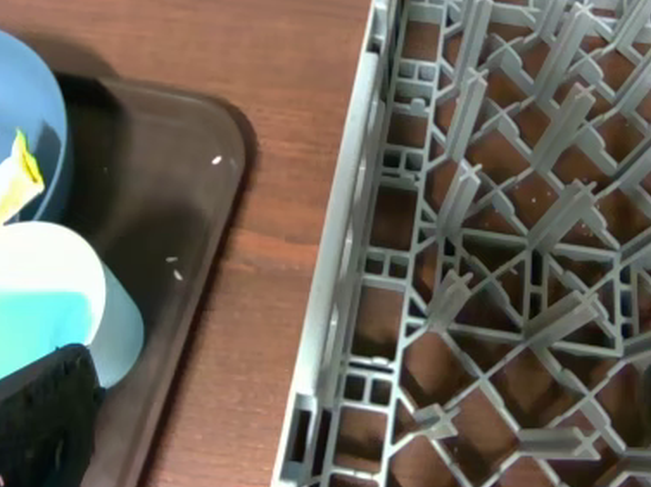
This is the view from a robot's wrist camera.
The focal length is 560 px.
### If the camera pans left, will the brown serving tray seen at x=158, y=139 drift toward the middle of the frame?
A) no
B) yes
B

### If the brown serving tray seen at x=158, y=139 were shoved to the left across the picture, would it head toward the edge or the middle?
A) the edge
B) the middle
A

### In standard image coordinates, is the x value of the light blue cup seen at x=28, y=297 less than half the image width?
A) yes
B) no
A

